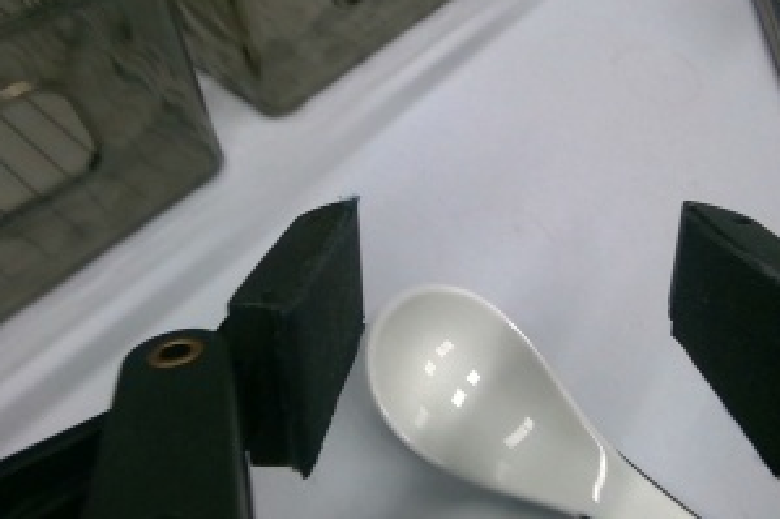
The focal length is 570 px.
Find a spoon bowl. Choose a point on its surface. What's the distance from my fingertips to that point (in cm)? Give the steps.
Where the fingertips would meet: pixel (521, 238), depth ≈ 11.2 cm
Spoon bowl: pixel (478, 395), depth ≈ 15.3 cm
Ahead = object depth − fingertip depth = 15.3 − 11.2 = 4.1 cm
Right of the fingertips ≈ -0.8 cm
Down from the fingertips ≈ 4.5 cm
Total distance = √(ahead² + right² + down²) = √(4.1² + (-0.8)² + 4.5²) = 6.1 cm
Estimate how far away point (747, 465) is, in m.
0.150
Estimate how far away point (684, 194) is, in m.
0.206
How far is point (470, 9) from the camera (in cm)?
26.3
